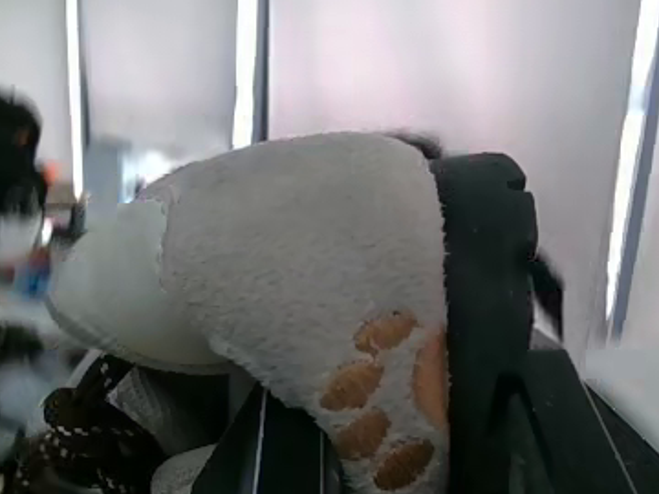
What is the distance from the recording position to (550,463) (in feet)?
0.20

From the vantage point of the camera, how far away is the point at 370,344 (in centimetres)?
6.9

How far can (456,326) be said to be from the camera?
2.85 inches

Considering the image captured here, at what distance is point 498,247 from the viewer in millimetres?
76

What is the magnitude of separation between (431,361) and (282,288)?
1.6 centimetres

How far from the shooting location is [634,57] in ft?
3.79

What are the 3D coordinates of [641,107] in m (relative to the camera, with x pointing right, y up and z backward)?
(0.486, 0.218, -1.121)

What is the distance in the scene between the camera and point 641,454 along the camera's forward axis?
0.06 metres

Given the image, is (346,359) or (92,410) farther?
(92,410)

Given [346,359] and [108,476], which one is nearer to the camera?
[346,359]

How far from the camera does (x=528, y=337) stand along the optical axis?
7.3 centimetres

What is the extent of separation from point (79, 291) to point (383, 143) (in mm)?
40

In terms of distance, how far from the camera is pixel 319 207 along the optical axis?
74 mm

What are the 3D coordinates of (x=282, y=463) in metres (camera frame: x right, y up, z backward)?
(-0.004, -0.019, -0.062)

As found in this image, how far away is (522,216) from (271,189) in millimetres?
28

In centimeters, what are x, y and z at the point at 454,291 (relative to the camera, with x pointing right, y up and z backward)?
(1.3, -0.5, -7.4)

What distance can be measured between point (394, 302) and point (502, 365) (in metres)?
0.01

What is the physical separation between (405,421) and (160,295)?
2.9cm

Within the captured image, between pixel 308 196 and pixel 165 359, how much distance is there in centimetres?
2.5

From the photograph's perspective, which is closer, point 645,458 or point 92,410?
point 645,458

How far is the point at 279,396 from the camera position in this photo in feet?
0.23
